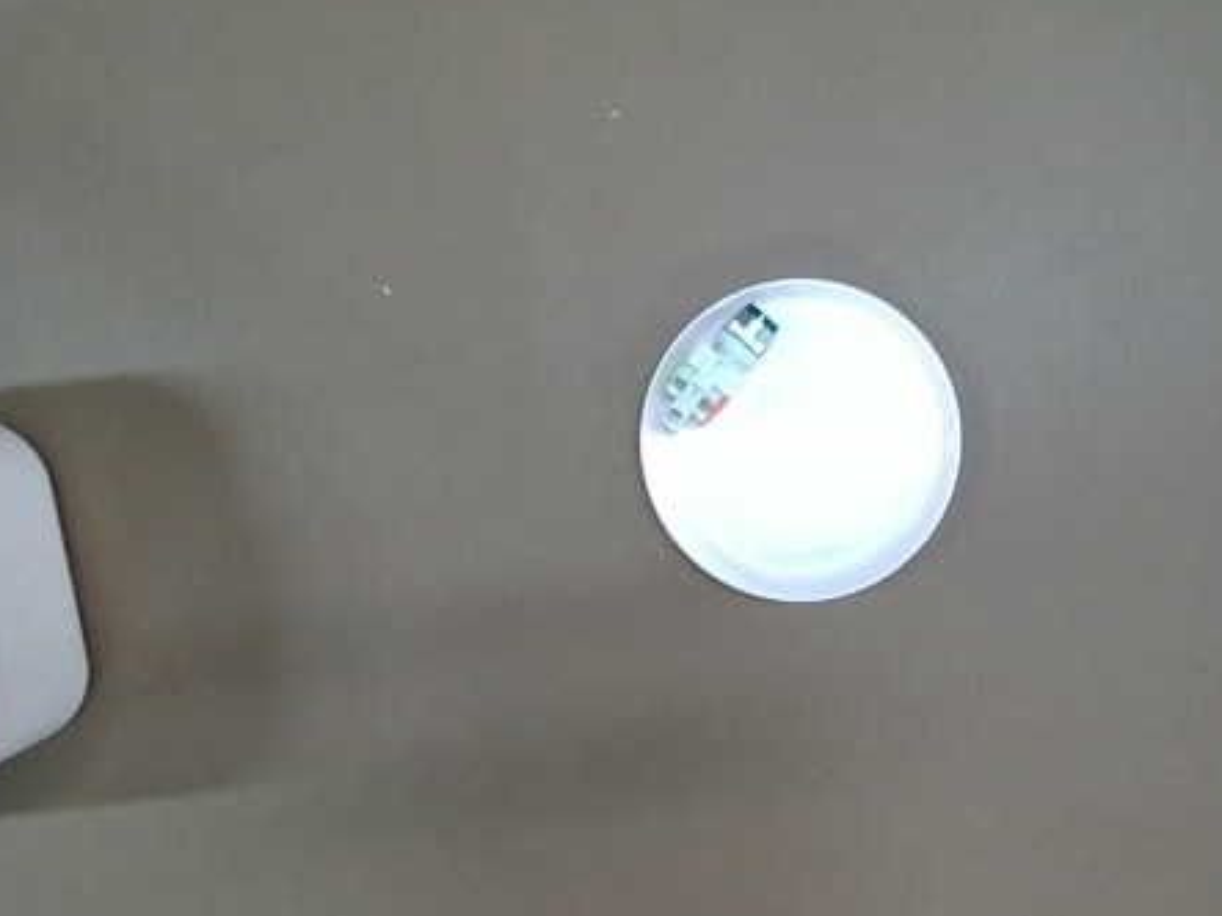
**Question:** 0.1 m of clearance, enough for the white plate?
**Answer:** No.

